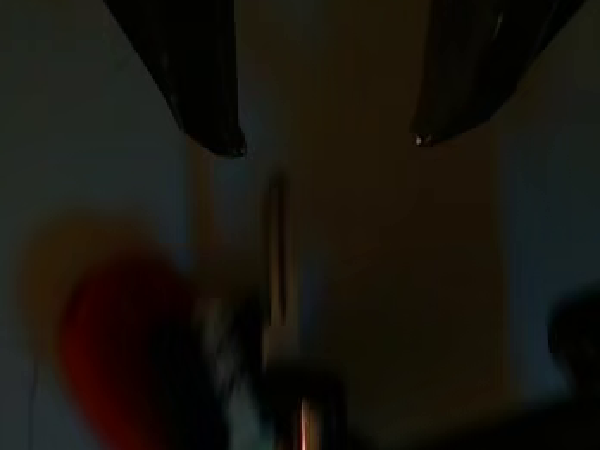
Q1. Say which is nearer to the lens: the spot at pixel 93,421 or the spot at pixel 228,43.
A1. the spot at pixel 228,43

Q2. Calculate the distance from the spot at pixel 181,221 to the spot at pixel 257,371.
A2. 4 centimeters

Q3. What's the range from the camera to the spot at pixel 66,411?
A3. 14 centimeters

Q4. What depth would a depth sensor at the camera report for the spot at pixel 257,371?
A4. 13 centimeters

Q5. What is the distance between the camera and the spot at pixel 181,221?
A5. 15 centimeters

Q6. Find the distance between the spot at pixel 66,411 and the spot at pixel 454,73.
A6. 10 centimeters

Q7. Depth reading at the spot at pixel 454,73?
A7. 10 centimeters

